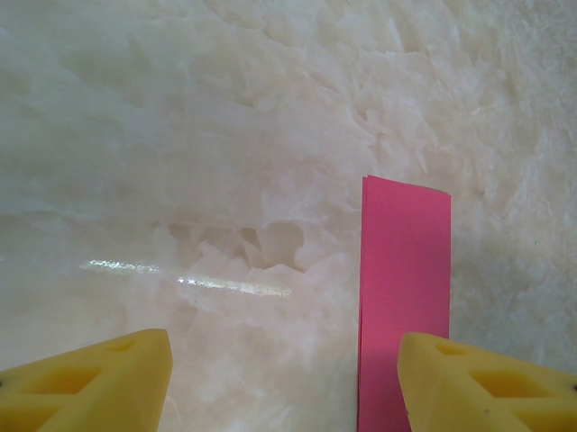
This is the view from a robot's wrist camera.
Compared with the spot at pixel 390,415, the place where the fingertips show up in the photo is higher.
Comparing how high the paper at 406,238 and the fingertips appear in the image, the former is higher.
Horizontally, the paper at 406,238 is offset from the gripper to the right.
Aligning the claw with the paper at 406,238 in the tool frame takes 86 mm to the right and 51 mm down.
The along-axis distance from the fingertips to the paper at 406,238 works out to 152 mm.
